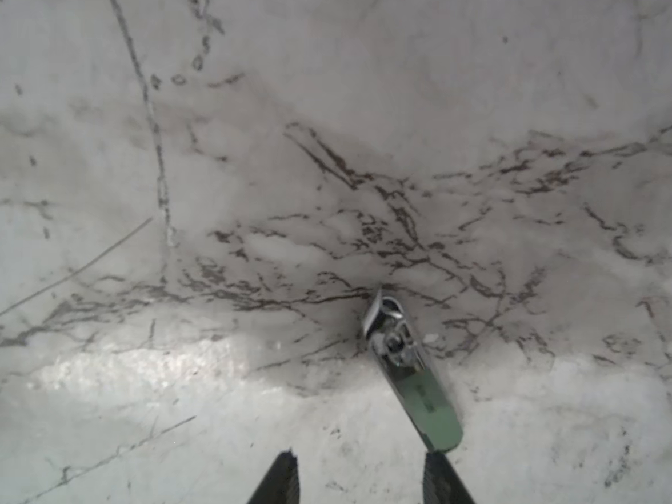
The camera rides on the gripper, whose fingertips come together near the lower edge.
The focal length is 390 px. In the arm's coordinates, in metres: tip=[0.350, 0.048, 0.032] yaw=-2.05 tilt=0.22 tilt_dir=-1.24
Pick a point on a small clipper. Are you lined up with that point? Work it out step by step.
Small clipper: pixel (386, 326)
Where the gripper would land: (354, 414)
Error right in the picture: about 0.008 m
Error up in the picture: about 0.029 m
Picture right, in the arm's axes = (cos(yaw), sin(yaw)) = (cos(-2.05), sin(-2.05)) = (-0.461, -0.887)
Picture up, in the arm's axes = (-sin(yaw), cos(yaw)) = (0.887, -0.461)
Move = error right * picture right + error up * picture up = 0.008 * (-0.461, -0.887) + 0.029 * (0.887, -0.461) = (0.022, -0.020) m
New position = tip + move = (0.350, 0.048) + (0.022, -0.020) = (0.372, 0.028) m
Distance to move = sqrt(0.022^2 + (-0.020)^2) = 0.030 m
Lined up (within 0.02 m)? 0.030 >= 0.02, so no
